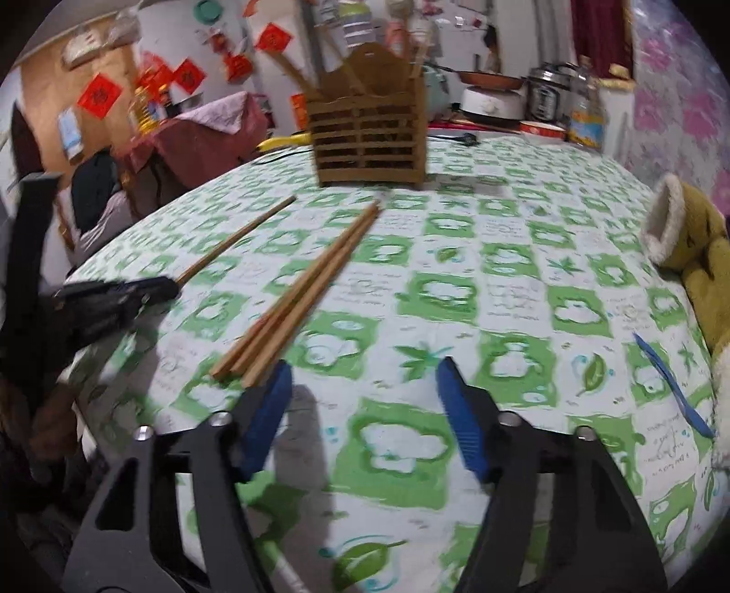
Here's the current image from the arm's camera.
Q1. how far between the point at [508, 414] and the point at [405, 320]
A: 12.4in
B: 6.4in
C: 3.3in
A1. C

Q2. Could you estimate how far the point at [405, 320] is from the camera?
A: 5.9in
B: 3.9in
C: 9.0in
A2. A

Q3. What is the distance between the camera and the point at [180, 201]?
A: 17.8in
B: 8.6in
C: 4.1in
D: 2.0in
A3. A

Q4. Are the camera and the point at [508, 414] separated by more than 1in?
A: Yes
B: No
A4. A

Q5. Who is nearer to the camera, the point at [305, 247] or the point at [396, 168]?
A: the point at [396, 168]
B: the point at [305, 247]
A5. B

